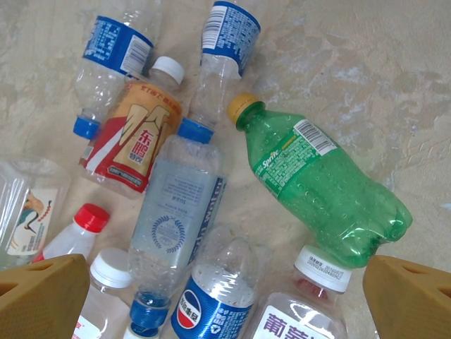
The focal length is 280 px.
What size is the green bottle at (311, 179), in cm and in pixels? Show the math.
Real size ≈ 15.2 cm
Edges: (229, 106), (382, 242)
Size in pixels = √((382 - 229)² + (242 - 106)²) = 205 px
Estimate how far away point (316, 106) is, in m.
0.249
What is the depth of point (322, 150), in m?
0.190
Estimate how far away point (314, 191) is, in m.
0.188
